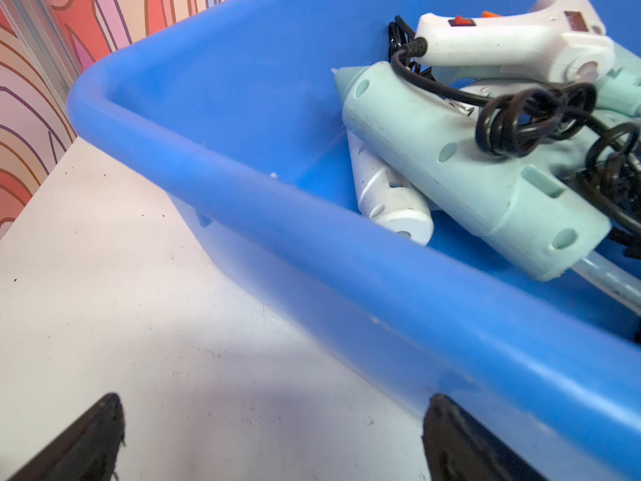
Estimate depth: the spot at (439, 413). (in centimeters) Roughly 9.3 centimeters.
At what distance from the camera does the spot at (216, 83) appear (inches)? Roughly 7.0 inches.
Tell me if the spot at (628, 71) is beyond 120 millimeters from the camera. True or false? True.
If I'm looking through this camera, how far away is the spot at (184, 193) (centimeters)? Roughly 8.2 centimeters.
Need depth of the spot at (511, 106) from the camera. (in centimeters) Roughly 14.0 centimeters.
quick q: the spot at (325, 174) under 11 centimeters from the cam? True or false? False.
